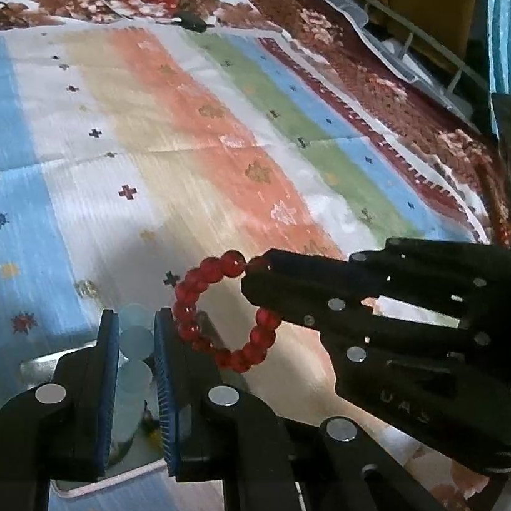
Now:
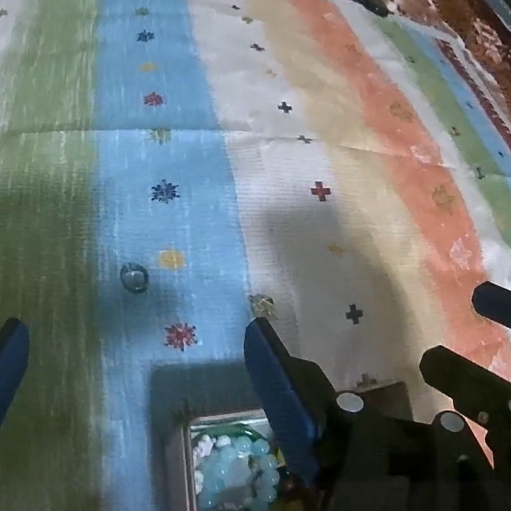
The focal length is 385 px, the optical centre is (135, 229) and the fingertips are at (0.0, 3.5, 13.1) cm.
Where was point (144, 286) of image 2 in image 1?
out of view
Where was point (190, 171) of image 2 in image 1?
[17, 201]
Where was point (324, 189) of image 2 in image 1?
[130, 190]
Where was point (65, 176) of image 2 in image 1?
out of view
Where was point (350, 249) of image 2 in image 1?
[162, 231]
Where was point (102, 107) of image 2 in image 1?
out of view
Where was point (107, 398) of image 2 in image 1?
out of view
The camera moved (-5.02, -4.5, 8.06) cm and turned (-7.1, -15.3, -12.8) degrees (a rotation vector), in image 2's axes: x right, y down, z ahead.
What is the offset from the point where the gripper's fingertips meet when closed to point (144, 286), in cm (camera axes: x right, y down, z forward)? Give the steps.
In image 1: out of view, so can't triangulate
Estimated depth: about 26.6 cm
Right of the camera = (x - centre x) * depth / focal length = (144 - 135) * 26.6 / 385 = 0.6 cm
Down from the camera = (y - centre y) * depth / focal length = (286 - 229) * 26.6 / 385 = 3.9 cm
Offset = (right, down, depth) - fingertips = (0.6, 3.9, 26.6) - (0.0, 3.5, 13.1) = (0.6, 0.4, 13.5) cm
If I closed now, would that point be between the fingertips? no
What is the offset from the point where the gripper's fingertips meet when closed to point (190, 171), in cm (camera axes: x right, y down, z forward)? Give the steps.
In image 1: (17, 201)
Lens distortion: too large to triangulate
Estimated depth: about 31.8 cm
Right of the camera = (x - centre x) * depth / focal length = (190 - 135) * 31.8 / 385 = 4.5 cm
Down from the camera = (y - centre y) * depth / focal length = (171 - 229) * 31.8 / 385 = -4.8 cm
Offset = (right, down, depth) - fingertips = (4.5, -4.8, 31.8) - (0.0, 3.5, 13.1) = (4.5, -8.3, 18.7) cm
If I closed now, would that point be between the fingertips? no
